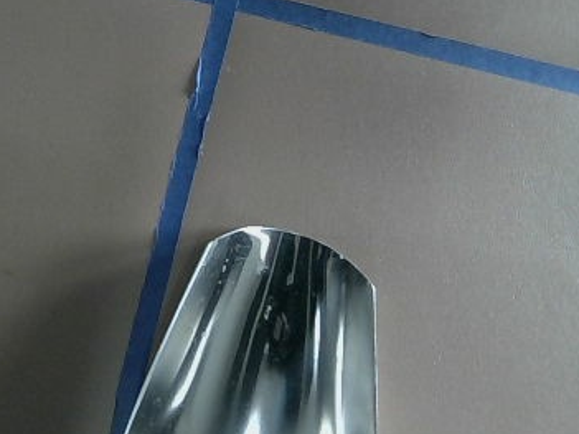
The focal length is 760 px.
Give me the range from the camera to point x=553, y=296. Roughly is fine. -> 34 cm.
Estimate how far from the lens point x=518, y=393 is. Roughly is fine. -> 34 cm.
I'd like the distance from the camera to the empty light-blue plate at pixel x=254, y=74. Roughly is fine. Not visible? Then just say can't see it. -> can't see it
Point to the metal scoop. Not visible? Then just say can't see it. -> x=251, y=429
